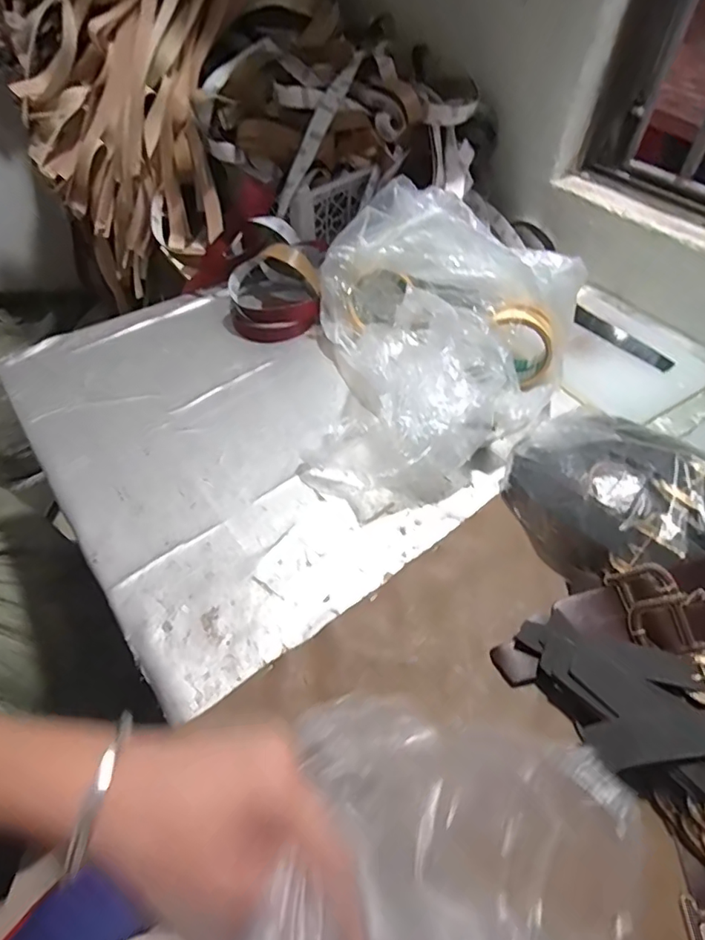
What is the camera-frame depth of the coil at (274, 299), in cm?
69.4
